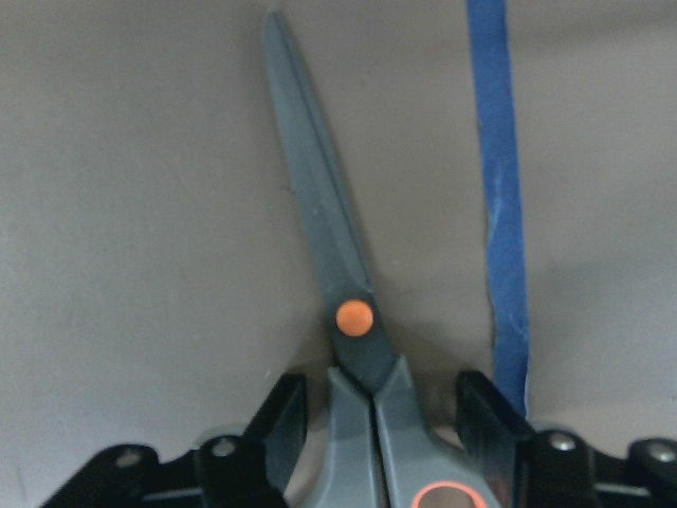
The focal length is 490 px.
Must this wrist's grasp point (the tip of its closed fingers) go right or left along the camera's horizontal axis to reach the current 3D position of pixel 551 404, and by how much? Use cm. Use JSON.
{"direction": "right", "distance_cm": 5.1}

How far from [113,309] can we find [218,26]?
0.270 ft

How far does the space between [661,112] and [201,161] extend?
12.3cm

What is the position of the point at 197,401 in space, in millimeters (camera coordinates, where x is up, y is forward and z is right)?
(-44, 145, -43)

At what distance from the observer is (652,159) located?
13.2 cm

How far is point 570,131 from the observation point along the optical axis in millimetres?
131

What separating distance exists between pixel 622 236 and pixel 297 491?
110 millimetres

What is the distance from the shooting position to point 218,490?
9.1cm

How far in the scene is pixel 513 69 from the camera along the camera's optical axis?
0.128 m

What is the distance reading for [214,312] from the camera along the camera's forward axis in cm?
14.0

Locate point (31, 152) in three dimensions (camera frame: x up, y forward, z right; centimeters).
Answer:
(2.7, 13.1, -8.4)

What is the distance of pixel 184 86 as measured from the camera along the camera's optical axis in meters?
0.128

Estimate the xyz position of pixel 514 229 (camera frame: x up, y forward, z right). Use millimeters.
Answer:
(7, 136, 48)

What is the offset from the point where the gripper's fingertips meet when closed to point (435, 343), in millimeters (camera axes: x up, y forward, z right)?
(32, -18, 15)

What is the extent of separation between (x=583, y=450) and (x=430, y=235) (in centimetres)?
6.3

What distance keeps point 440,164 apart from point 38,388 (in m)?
0.133

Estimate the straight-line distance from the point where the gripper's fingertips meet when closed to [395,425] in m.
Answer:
0.028

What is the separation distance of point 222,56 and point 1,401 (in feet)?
0.393

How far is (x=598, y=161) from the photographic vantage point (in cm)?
13.3

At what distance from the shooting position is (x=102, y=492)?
9.3 cm

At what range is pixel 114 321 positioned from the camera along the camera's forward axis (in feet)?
0.459
